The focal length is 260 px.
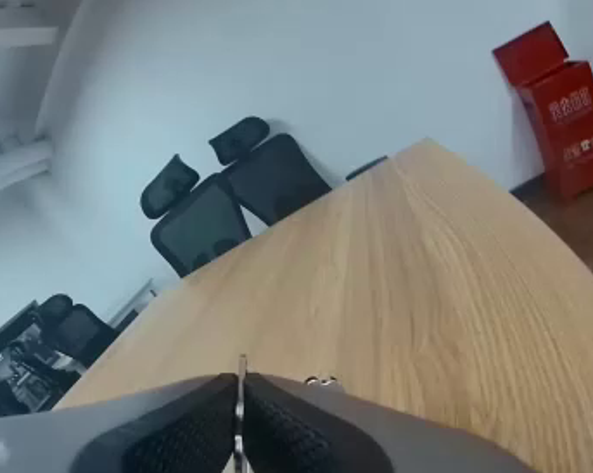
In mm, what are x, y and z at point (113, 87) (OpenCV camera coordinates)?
(-1005, -890, 1160)

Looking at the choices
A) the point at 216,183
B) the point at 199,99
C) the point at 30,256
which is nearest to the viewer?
the point at 216,183

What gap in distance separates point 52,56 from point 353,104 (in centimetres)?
178.6

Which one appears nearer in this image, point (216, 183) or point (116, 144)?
point (216, 183)

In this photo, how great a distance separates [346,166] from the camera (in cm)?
122.2

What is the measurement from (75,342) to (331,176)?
1501 millimetres

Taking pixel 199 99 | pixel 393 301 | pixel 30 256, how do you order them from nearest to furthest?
pixel 393 301 < pixel 199 99 < pixel 30 256

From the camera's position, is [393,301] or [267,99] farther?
[267,99]

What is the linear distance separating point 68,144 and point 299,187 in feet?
5.527

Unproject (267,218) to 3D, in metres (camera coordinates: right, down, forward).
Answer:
(-0.127, -0.081, 1.139)

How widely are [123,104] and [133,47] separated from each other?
0.328 m

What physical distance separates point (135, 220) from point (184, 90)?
3.086ft

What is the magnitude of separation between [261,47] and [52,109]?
5.145 ft

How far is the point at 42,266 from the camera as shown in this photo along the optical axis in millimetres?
1527

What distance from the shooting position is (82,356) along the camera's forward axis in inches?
35.45

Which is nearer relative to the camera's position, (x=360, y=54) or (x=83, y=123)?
(x=360, y=54)

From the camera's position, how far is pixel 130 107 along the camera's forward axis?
3.982 feet

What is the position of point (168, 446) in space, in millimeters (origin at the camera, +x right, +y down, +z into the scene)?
(-36, 64, 58)

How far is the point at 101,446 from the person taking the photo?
1.69 inches

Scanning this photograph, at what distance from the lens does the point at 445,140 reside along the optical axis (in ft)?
3.505

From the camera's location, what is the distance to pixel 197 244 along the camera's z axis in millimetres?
998

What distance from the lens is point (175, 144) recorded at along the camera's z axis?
128.5cm

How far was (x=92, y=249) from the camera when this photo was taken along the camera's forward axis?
1.806 meters
